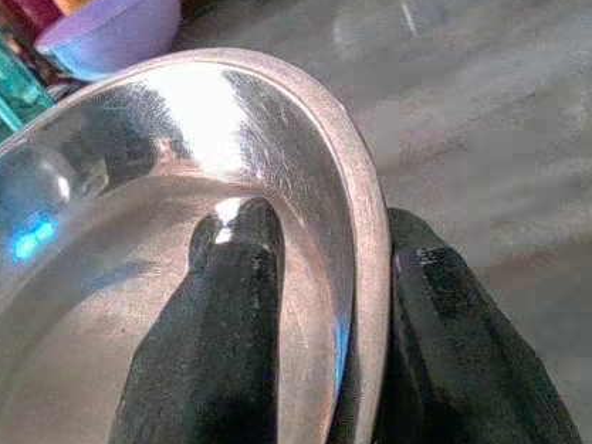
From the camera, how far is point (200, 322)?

That's 6.8cm.

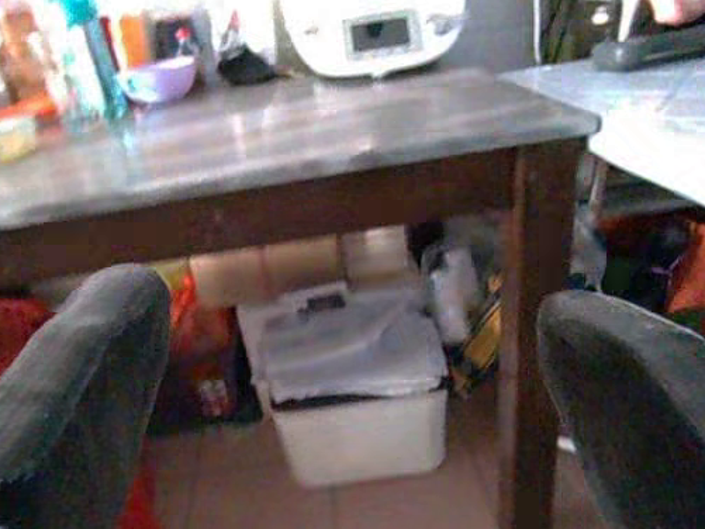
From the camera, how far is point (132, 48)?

That's 104.0cm.

